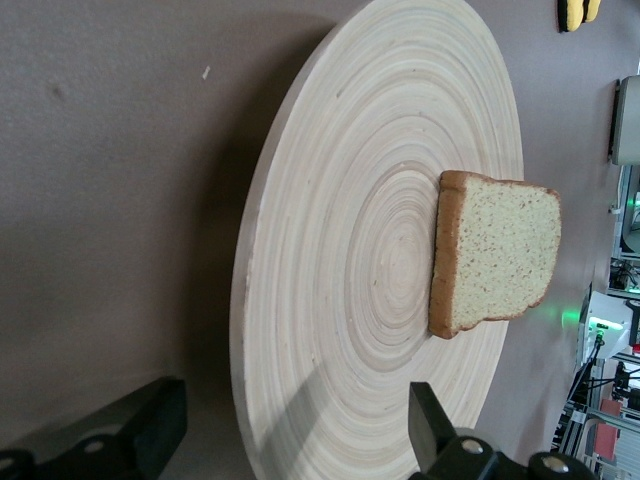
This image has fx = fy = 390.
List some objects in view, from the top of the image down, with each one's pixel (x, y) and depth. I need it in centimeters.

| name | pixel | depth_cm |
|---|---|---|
| bread slice | [497, 241] | 28.3 |
| round wooden board | [333, 270] | 18.6 |
| white electronic device | [607, 315] | 109.4 |

